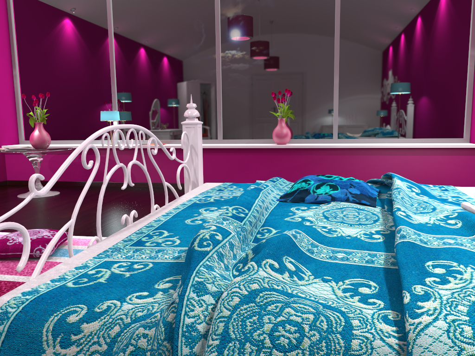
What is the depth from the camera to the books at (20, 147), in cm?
433.7
